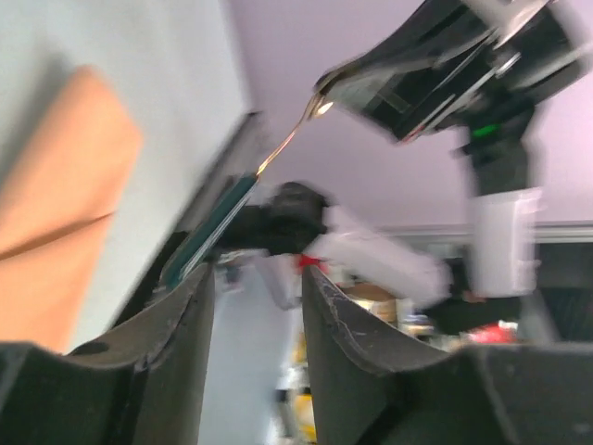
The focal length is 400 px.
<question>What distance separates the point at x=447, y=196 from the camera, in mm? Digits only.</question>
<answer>840</answer>
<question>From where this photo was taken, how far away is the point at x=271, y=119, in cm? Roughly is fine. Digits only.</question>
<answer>79</answer>
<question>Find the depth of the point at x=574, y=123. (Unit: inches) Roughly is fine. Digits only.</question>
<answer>27</answer>
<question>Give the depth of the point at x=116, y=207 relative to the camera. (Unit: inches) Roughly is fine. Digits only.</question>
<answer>13</answer>
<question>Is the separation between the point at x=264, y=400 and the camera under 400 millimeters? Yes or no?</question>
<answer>No.</answer>
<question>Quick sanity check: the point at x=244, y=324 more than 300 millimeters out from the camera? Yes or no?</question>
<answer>Yes.</answer>
